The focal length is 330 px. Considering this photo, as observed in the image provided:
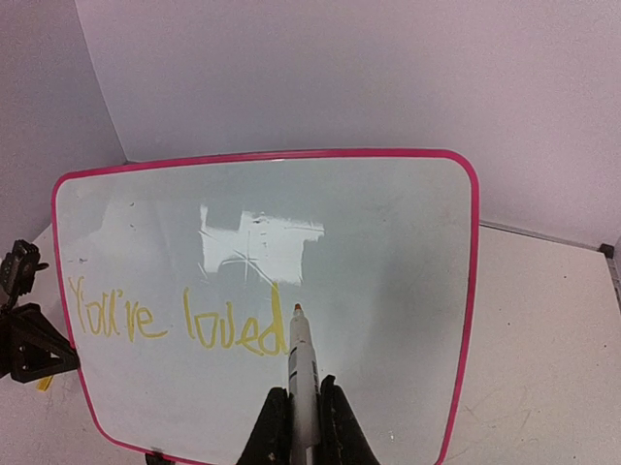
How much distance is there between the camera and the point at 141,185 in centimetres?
22.8

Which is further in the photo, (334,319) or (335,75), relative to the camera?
(335,75)

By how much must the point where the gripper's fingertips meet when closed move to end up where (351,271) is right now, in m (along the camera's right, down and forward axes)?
(0.031, -0.024, 0.138)

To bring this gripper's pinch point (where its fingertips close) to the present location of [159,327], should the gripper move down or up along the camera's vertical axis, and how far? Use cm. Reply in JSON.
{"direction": "down", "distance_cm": 2.6}

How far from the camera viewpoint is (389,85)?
1.490ft

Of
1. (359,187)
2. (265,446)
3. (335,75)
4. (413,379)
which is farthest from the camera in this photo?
(335,75)

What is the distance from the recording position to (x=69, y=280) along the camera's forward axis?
0.800 ft

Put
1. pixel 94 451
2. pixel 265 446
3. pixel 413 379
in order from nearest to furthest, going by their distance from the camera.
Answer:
pixel 265 446
pixel 413 379
pixel 94 451

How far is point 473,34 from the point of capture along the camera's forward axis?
34.9cm

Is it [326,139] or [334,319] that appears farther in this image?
[326,139]

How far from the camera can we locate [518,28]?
12.38 inches

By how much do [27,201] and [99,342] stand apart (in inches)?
22.66

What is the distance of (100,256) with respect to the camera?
239mm

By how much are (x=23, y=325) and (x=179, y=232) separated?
215mm

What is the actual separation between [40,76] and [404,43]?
739mm

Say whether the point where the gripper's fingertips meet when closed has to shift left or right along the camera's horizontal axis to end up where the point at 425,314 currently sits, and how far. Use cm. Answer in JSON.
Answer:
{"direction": "right", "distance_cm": 8.9}

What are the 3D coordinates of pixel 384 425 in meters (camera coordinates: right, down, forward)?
(0.071, 0.169, 0.253)

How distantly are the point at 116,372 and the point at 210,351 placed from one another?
0.104 metres

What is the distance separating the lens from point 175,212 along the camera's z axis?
23.1 centimetres

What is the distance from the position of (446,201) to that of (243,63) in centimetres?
45.1

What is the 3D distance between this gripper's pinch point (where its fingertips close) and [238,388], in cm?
18.4

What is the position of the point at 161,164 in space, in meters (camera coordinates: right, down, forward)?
(-0.104, -0.050, 0.227)

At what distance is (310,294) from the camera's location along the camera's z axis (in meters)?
0.236

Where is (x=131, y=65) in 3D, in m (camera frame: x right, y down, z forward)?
(-0.380, -0.369, 0.607)

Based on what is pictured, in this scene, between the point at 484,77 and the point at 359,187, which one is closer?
the point at 359,187

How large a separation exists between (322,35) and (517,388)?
538 mm

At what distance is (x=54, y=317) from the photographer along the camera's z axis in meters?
0.425
